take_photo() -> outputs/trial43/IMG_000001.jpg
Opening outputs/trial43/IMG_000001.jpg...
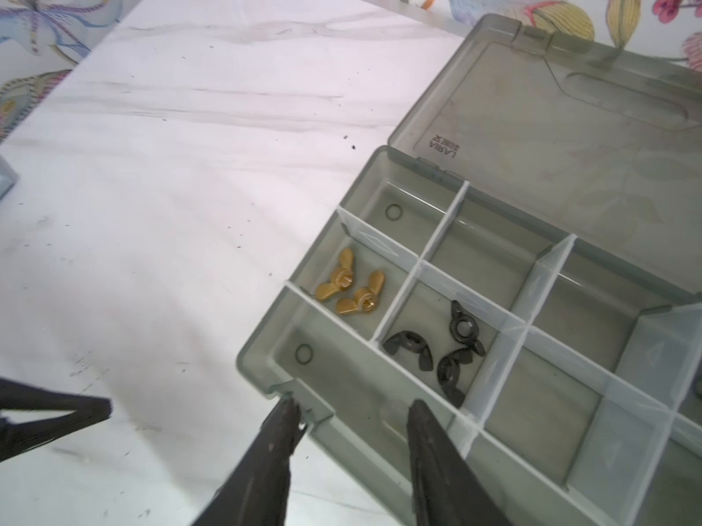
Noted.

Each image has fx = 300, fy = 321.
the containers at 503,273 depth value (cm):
23.8
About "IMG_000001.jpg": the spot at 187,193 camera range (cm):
32.1
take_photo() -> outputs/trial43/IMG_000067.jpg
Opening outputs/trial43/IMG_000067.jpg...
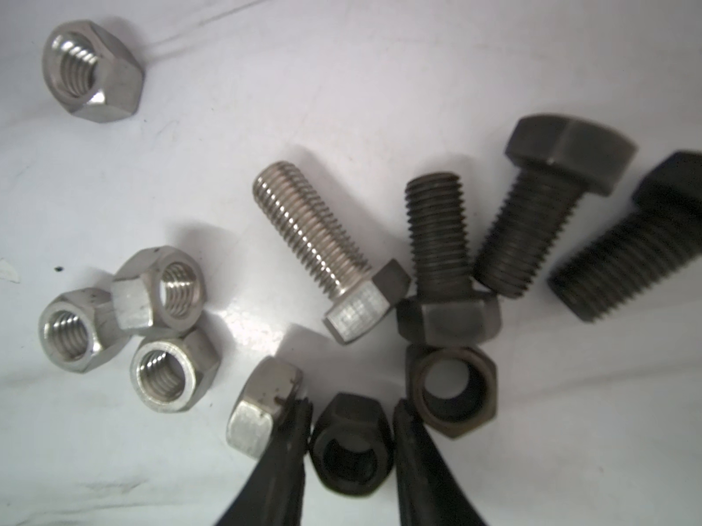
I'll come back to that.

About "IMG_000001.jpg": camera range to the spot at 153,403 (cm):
26.5
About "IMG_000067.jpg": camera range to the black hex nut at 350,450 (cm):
9.7
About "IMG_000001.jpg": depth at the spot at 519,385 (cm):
21.7
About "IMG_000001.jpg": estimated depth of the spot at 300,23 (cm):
36.3
